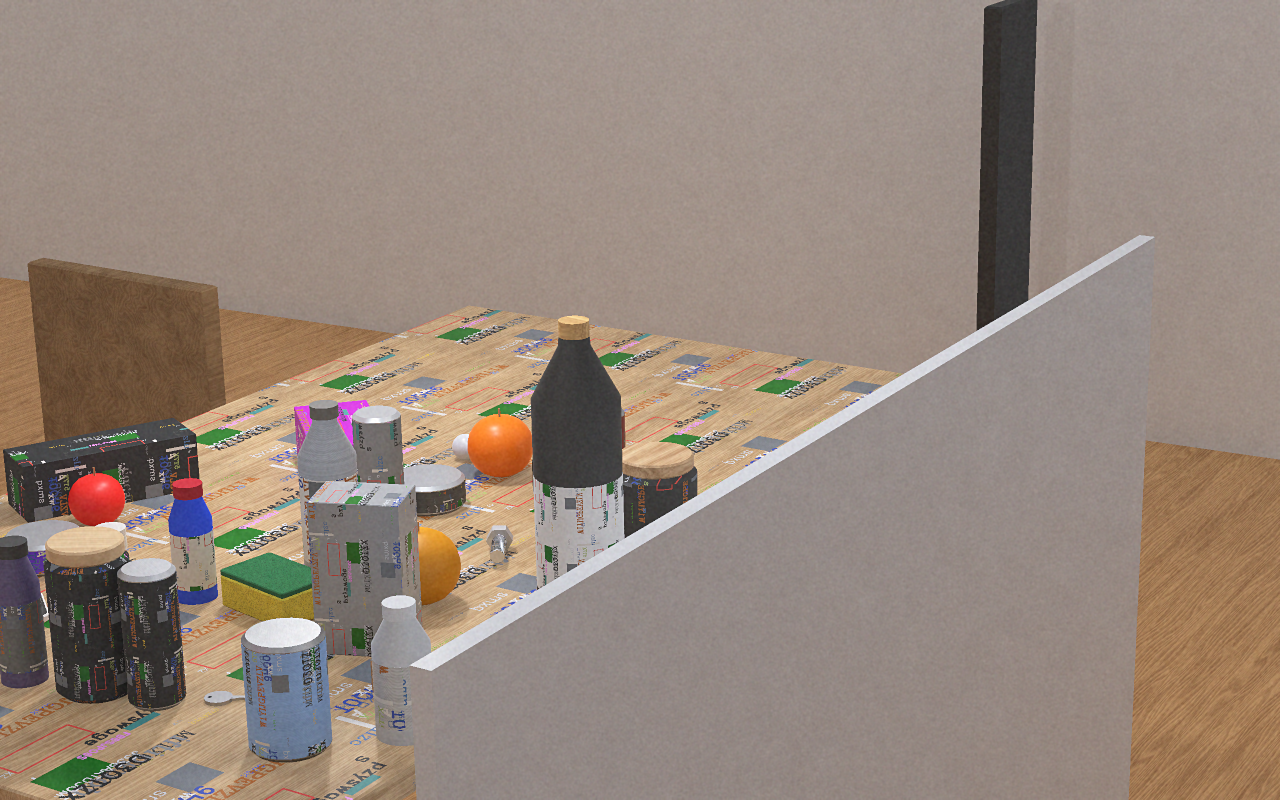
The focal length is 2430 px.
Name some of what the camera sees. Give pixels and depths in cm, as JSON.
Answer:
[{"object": "jar", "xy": [86, 613], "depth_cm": 223.1}, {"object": "sponge", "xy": [268, 588], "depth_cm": 242.1}]

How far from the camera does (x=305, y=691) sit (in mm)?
2122

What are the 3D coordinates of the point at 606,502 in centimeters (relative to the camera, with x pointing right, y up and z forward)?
(-3.2, -9.9, 236.0)

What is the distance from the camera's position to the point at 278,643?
2.115 meters

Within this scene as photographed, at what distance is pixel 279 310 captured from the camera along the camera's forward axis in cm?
641.1

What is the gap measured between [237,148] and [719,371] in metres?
3.370

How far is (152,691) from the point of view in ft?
7.335

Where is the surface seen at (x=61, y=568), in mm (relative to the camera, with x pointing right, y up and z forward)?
(-529, -154, 2225)

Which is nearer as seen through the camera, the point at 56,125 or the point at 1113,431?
the point at 1113,431

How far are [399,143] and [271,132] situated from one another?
396mm

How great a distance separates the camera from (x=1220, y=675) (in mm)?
4157

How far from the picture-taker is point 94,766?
2.140m

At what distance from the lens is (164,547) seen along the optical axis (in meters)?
2.645

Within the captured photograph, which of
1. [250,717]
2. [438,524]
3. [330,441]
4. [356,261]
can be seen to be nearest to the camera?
[250,717]

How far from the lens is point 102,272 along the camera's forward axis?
4500 mm

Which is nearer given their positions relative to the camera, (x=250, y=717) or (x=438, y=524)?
(x=250, y=717)

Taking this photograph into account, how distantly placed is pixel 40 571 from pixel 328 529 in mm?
418

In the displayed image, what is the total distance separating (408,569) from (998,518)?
2.299ft
